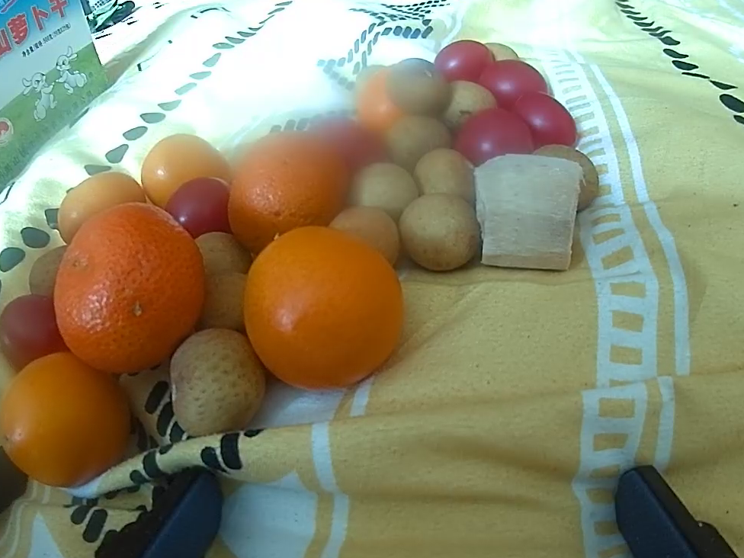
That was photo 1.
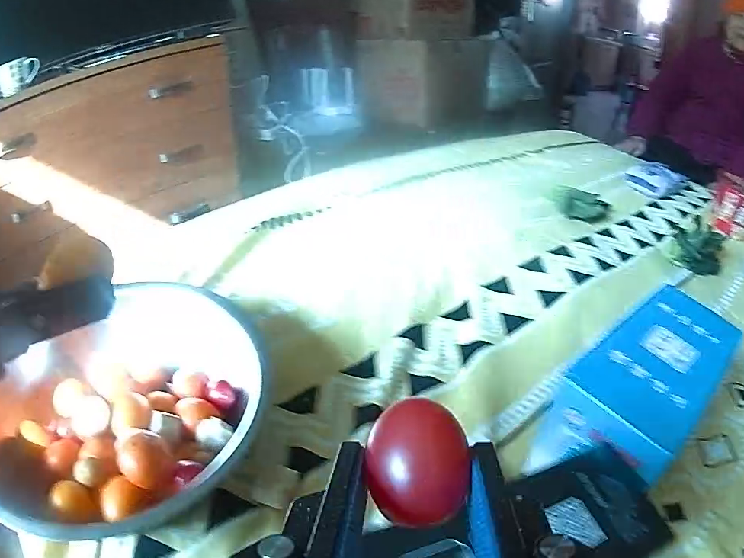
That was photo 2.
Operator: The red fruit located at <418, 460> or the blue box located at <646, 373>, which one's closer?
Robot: red fruit
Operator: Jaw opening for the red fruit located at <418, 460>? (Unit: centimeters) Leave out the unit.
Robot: 2.5
